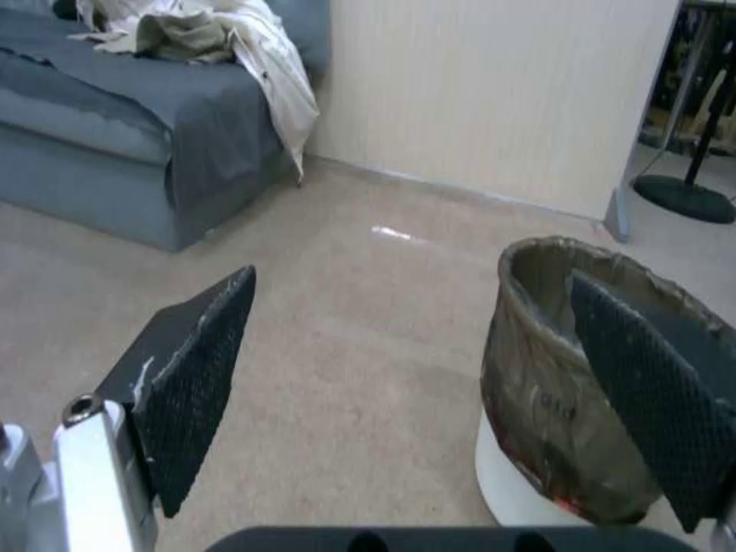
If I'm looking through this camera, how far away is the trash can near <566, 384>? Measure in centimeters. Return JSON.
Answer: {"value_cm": 38.7}
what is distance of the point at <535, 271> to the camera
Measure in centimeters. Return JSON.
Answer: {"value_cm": 55.0}
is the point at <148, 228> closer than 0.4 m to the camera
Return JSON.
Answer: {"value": false}
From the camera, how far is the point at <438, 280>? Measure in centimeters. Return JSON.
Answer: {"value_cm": 97.2}
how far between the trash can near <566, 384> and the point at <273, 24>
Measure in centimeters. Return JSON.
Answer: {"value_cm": 115.3}
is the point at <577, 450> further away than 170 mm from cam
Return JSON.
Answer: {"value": true}
